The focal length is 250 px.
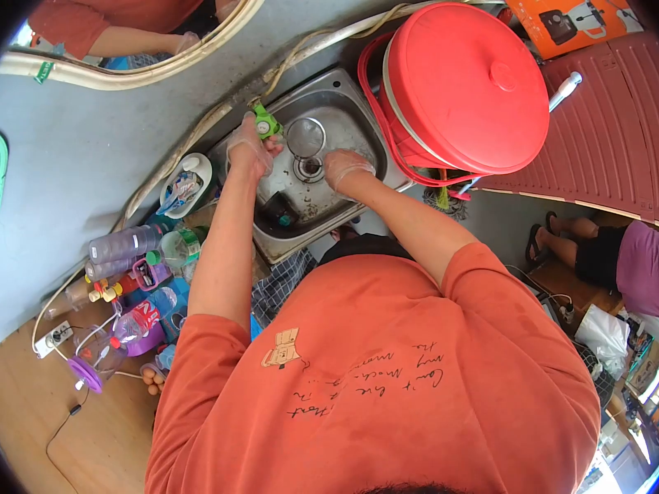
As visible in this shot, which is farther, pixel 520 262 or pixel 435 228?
pixel 520 262

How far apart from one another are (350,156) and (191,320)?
0.40 meters

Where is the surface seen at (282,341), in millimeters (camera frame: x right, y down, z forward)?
(-51, 101, 256)

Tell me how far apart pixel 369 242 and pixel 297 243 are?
9.47 inches

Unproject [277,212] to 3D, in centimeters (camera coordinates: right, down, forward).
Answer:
(-16.0, -10.6, 76.2)

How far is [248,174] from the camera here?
0.38 m

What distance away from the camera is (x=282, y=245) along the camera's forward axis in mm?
713

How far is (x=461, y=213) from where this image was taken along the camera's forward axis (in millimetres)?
1340

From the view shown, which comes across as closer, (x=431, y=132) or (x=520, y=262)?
(x=431, y=132)

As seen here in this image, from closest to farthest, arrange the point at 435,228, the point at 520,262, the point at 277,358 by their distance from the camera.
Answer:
the point at 277,358 → the point at 435,228 → the point at 520,262

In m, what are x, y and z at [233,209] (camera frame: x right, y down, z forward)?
(-0.146, -0.058, 0.365)

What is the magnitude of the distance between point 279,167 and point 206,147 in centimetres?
27.8

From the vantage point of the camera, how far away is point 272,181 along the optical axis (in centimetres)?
80.8

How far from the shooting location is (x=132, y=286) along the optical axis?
2.143 ft

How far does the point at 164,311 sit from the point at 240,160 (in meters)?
0.64

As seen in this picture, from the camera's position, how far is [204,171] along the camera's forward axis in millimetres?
579

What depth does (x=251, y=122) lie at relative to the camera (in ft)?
1.28

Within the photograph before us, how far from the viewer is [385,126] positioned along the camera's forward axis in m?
0.55

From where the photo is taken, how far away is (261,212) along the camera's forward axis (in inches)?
28.87

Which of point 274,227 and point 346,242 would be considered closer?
point 346,242

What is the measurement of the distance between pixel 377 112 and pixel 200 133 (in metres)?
0.41

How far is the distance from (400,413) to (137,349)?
922mm

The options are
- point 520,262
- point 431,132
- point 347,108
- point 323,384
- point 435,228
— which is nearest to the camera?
point 323,384
